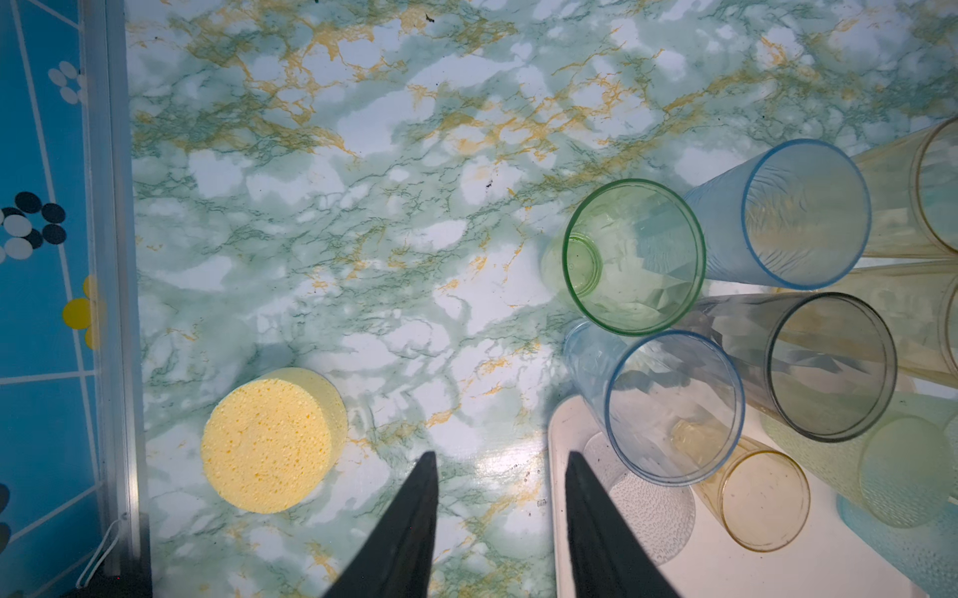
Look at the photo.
1. As the wrist camera sees it, which direction, left or right, takes the gripper away from contact with the yellow sponge?
right
2. In the camera image, which side of the yellow sponge, right or left, is the one nearer the gripper?
right
